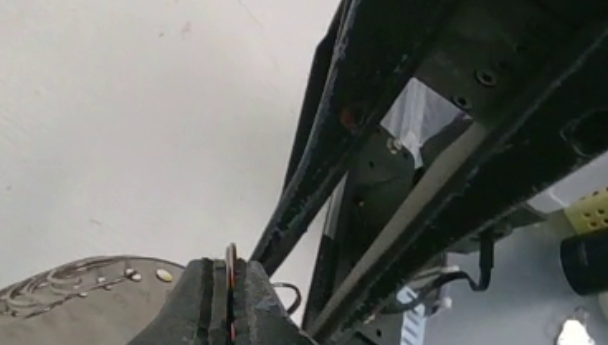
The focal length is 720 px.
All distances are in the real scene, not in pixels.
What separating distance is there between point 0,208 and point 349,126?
280mm

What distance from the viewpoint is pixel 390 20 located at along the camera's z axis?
0.452 ft

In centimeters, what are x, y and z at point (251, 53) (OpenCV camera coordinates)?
(-4.2, -9.3, 56.6)

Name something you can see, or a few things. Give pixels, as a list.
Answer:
- fanned grey keys (25, 312)

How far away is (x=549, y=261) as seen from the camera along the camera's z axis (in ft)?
2.685

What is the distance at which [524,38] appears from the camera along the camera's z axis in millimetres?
140

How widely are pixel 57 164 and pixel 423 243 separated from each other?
0.986ft

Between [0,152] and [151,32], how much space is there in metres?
0.154

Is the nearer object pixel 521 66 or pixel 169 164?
pixel 521 66

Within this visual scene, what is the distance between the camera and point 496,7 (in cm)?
13.9

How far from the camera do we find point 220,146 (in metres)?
0.504

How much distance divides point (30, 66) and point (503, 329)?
500 millimetres

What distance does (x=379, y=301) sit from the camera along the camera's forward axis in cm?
16.2

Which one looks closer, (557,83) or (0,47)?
(557,83)

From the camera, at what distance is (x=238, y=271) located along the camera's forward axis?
0.433 feet

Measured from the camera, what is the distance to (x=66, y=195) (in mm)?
400

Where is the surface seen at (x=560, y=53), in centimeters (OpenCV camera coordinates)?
(4.7, -2.2, 13.7)

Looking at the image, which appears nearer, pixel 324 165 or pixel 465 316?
pixel 324 165
